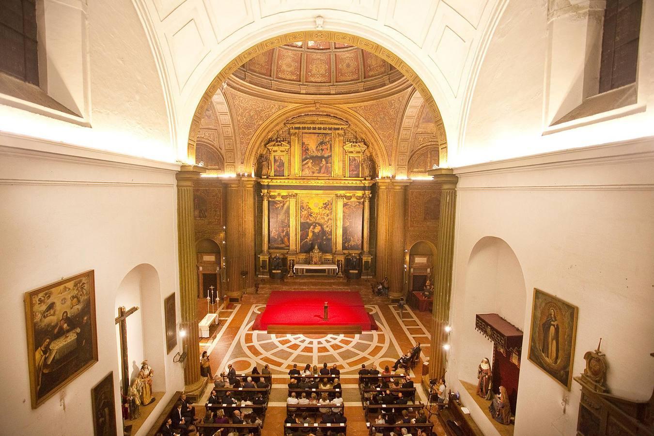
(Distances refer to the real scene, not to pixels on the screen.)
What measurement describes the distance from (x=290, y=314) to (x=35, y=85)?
1251 cm

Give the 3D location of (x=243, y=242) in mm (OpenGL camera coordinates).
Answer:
(-4976, -1465, -18469)

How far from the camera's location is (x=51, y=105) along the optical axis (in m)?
4.89

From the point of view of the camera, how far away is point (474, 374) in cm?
862

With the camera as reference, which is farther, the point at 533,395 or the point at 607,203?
the point at 533,395

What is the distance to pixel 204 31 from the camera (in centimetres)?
787

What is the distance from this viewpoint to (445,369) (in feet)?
30.3

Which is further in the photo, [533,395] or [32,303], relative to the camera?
[533,395]

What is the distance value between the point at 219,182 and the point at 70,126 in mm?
13185

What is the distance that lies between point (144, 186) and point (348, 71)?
44.8 feet

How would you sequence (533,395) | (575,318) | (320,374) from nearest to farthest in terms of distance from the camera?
(575,318), (533,395), (320,374)

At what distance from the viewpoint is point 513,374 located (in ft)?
25.2

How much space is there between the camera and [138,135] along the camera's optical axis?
708 centimetres

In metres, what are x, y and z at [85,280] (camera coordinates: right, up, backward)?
(-4.15, -1.07, -5.30)

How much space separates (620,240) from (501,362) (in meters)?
5.34

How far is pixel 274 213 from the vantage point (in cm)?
2073

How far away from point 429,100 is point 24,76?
884cm

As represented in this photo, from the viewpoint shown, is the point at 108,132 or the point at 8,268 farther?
the point at 108,132

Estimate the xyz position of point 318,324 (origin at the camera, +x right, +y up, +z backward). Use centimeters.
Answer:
(-41, -488, -1414)

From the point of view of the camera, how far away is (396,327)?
14891 millimetres

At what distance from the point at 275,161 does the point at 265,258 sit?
6544 millimetres

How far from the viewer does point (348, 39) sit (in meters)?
8.91

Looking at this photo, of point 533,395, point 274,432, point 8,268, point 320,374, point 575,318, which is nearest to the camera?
point 8,268
